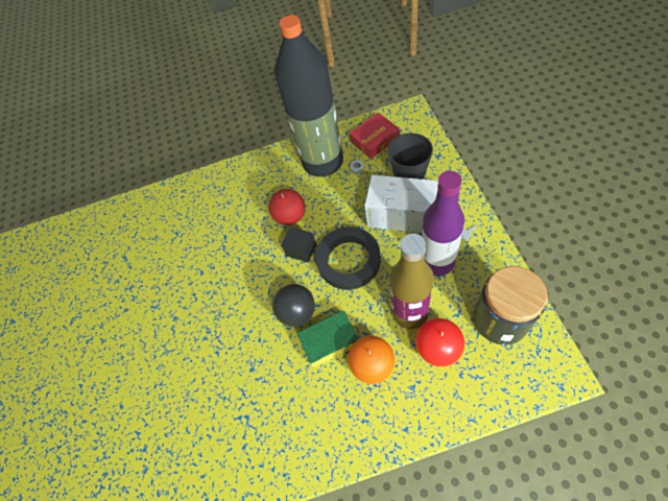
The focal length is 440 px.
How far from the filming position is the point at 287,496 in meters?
0.63

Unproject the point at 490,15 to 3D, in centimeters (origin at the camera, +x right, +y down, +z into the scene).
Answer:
(74.0, -111.7, 208.0)

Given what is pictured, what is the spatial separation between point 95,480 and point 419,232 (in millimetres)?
660

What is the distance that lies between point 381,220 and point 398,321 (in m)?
0.19

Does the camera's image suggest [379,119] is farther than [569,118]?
No

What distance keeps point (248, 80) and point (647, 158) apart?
1.69m

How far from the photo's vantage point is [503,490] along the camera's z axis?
116.3cm

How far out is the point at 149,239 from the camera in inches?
34.56

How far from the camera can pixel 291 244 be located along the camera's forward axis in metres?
0.78

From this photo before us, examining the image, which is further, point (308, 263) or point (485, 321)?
point (308, 263)

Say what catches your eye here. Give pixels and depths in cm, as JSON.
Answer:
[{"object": "bottle", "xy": [308, 100], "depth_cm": 72.1}]

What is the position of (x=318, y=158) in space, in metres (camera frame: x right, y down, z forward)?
(-0.029, -0.178, 0.844)

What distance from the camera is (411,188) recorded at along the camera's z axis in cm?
76.4

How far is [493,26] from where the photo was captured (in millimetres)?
2039

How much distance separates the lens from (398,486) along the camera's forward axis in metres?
1.20

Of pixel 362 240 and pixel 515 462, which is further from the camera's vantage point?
pixel 515 462

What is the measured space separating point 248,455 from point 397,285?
34.2 centimetres

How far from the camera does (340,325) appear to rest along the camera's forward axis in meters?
0.71
